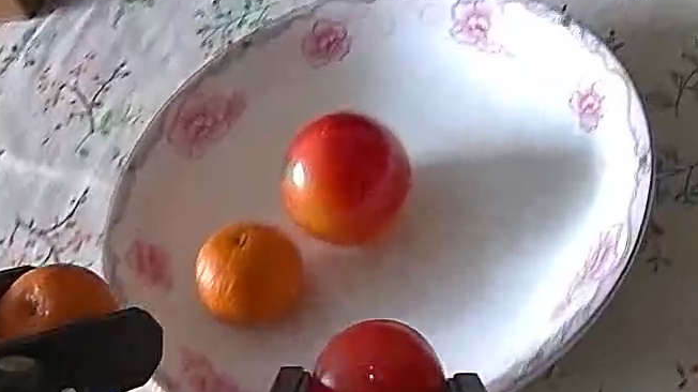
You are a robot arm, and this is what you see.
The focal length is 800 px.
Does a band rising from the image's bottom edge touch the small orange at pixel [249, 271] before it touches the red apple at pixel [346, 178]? Yes
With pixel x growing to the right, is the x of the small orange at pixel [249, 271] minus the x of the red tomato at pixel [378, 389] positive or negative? Negative
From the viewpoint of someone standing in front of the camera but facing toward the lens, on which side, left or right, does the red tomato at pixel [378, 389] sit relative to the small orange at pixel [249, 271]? Left
